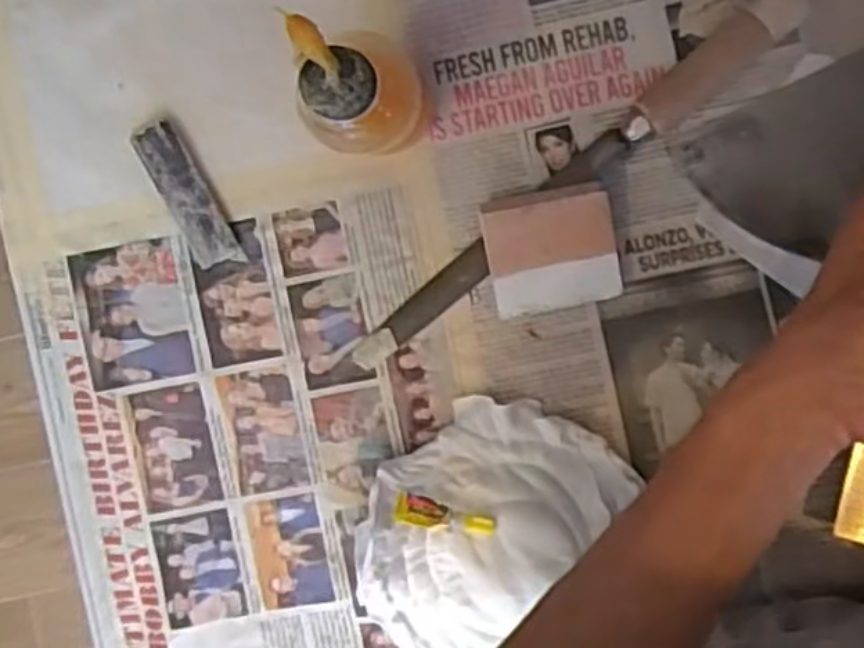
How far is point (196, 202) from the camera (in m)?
0.524
